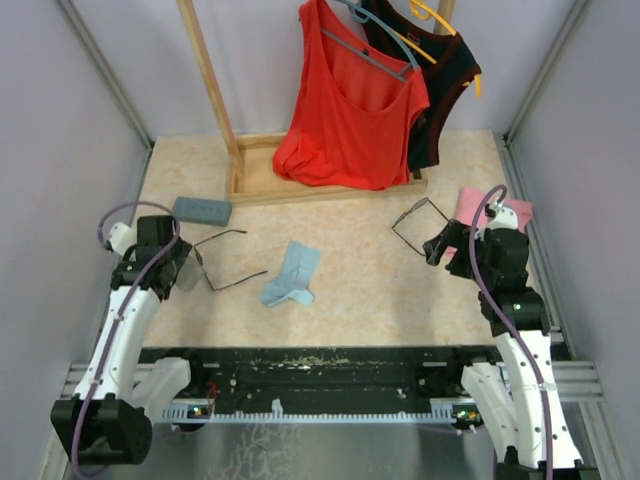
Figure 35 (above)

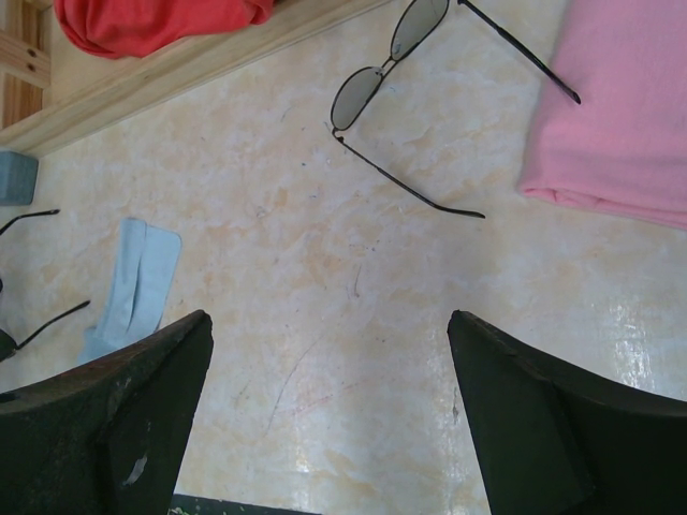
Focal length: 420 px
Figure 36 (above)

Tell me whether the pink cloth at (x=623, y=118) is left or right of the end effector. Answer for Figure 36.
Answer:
Right, that's it.
